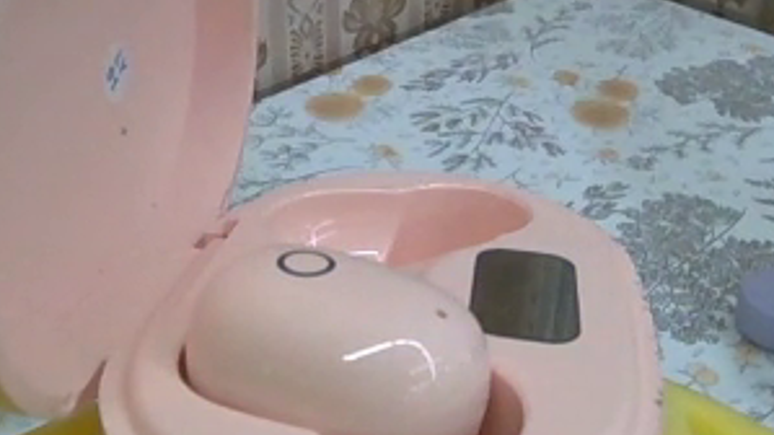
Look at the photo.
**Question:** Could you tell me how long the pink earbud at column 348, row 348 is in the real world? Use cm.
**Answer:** 2.0 centimeters

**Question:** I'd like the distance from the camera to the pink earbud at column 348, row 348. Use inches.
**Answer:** 2.5 inches

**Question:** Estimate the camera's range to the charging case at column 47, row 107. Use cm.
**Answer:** 7.6 centimeters

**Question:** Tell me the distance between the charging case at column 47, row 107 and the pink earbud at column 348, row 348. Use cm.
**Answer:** 3.0 centimeters

